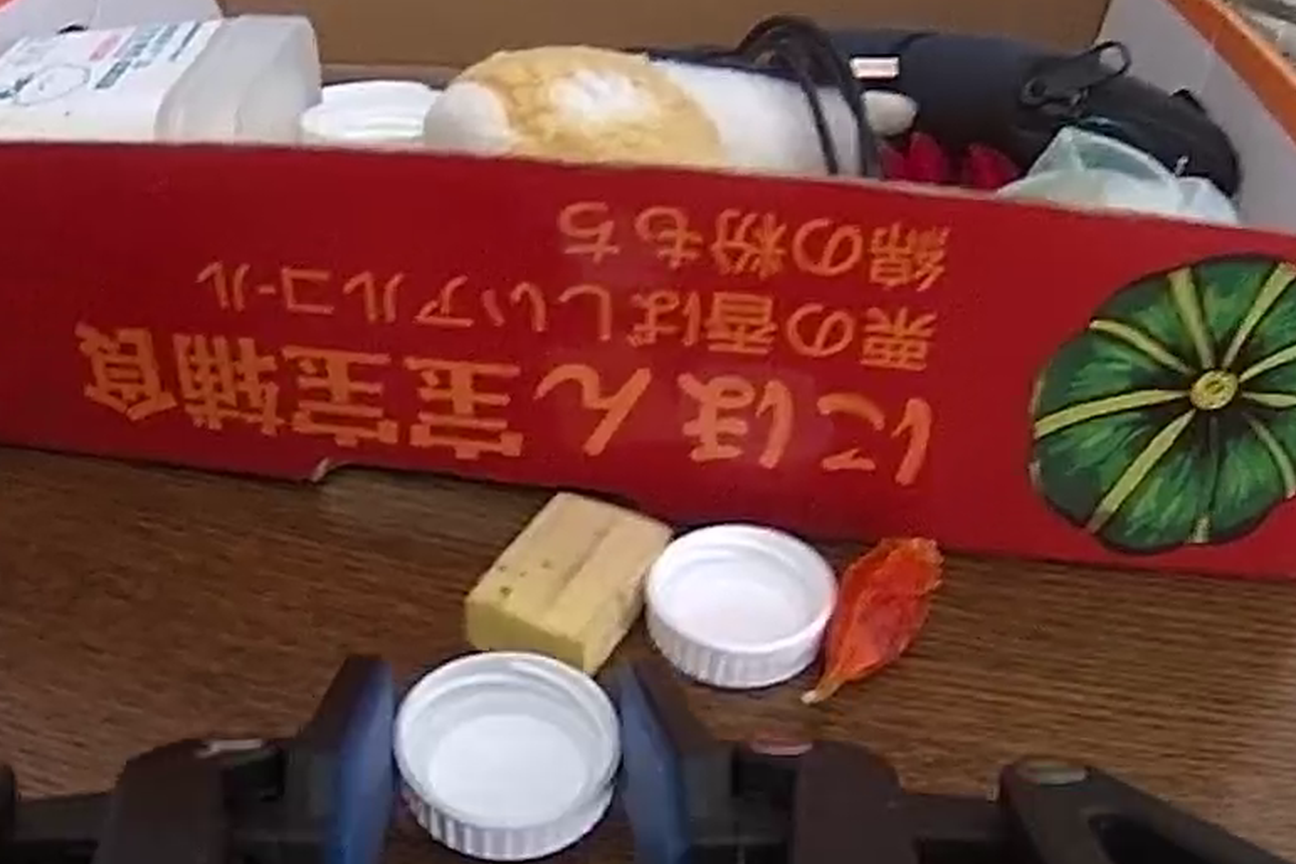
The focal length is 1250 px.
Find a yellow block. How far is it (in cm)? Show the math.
Position in the image: (567, 558)
Endpoints: (498, 557), (639, 615)
Size in the image = √((639 - 498)² + (615 - 557)²) = 152 px
Physical size ≈ 2.5 cm
Depth = focal length · physical size / size in the image = 1250 · 2.5 / 152 = 20.6 cm
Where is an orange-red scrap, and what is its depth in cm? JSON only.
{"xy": [883, 617], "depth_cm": 18.8}
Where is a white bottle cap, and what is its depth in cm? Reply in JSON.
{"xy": [508, 752], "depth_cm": 13.5}
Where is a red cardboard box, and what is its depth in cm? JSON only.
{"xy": [337, 340], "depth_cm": 21.6}
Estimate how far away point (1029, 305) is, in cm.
18.3
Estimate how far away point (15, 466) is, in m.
0.247
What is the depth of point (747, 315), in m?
0.195
